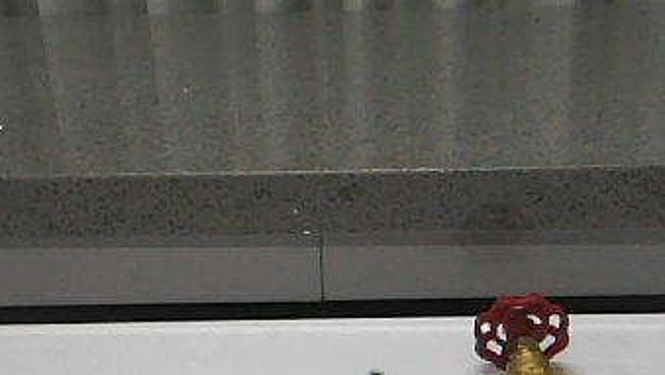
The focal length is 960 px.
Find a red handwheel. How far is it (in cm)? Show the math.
Location: (530, 315)
Endpoints: (475, 336), (567, 324)
Size in the image = √((567 - 475)² + (336 - 324)²) = 93 px
True size ≈ 5.0 cm
Depth = focal length × true size / size in the image = 960 × 5.0 / 93 = 51.6 cm
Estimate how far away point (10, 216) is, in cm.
58.8
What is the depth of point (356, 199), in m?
0.571
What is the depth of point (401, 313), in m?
0.609
